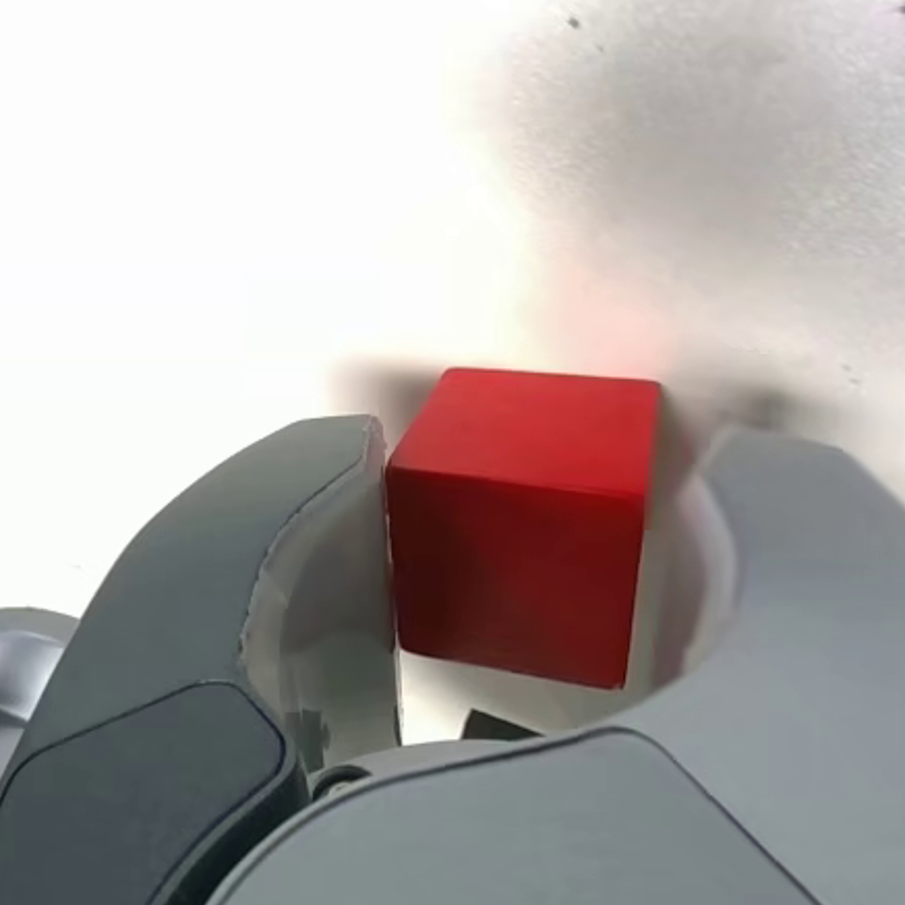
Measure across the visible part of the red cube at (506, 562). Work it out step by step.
Physical size ~ 5.4 cm
Opposite edges: (494, 665), (531, 373)
Size in pixels = sqrt((531 - 494)**2 + (665 - 373)**2) = 294 px
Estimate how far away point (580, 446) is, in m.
0.13
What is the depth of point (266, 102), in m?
0.14
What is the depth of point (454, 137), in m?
0.14
